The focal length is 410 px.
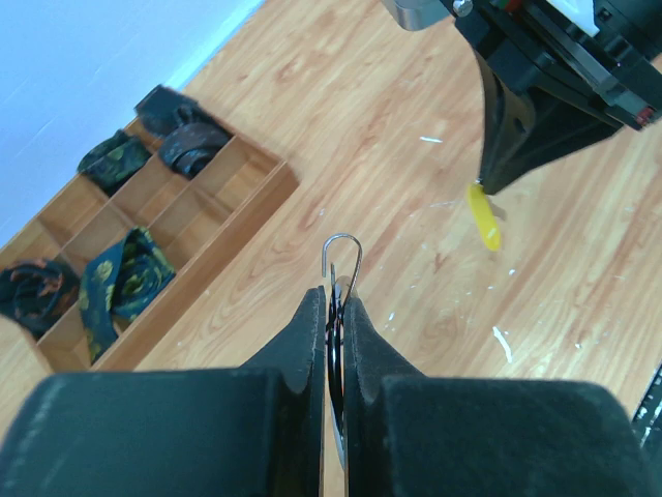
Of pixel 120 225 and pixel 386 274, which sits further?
pixel 120 225

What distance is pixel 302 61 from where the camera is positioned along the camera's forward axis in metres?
0.600

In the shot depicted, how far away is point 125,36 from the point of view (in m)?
0.571

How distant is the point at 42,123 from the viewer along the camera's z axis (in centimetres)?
54.4

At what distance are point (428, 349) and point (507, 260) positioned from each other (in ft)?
0.390

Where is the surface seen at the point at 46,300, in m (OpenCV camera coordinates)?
(-0.344, 0.057, 0.471)

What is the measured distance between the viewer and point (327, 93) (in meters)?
0.559

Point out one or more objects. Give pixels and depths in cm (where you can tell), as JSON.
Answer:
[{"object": "wooden compartment tray", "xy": [212, 259], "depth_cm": 45.9}, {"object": "keyring", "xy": [358, 263]}]

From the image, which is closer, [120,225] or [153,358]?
[153,358]

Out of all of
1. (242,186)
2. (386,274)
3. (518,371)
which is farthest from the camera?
(242,186)

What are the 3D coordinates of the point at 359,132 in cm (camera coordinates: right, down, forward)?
(2.8, -15.3, 51.6)

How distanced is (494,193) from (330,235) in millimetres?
234

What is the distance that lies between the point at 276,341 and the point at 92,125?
0.642 meters

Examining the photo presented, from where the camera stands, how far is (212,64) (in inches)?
25.68

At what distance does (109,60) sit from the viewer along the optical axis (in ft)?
1.866

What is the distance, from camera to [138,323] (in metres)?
0.426

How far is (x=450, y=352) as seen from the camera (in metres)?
0.380

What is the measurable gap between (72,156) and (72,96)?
0.087 meters
